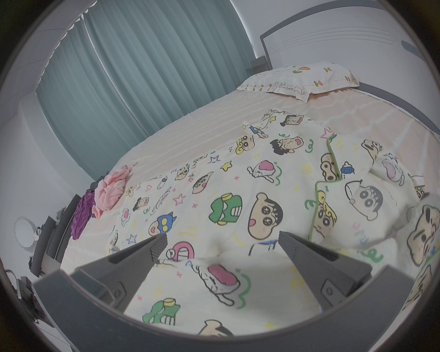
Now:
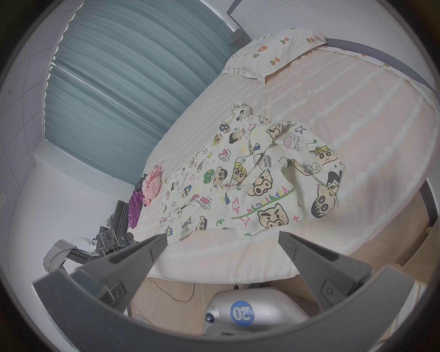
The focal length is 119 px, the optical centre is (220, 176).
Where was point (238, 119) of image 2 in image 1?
[284, 124]
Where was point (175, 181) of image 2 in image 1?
[143, 197]
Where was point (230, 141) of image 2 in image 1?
[276, 151]
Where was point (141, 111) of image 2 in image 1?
[135, 103]
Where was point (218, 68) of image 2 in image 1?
[229, 88]
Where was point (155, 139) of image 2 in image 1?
[138, 140]
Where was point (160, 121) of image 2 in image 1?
[150, 122]
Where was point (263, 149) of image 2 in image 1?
[361, 174]
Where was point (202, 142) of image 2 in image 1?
[207, 147]
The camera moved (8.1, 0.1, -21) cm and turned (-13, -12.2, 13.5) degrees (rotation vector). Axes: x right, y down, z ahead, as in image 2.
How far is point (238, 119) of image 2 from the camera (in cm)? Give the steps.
Match in image 1: (284, 124)
Lens distortion: too large to triangulate
Estimated depth ≈ 36.8 cm
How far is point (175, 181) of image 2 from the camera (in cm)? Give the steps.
Match in image 1: (143, 197)
Lens distortion: too large to triangulate
Estimated depth ≈ 53.1 cm
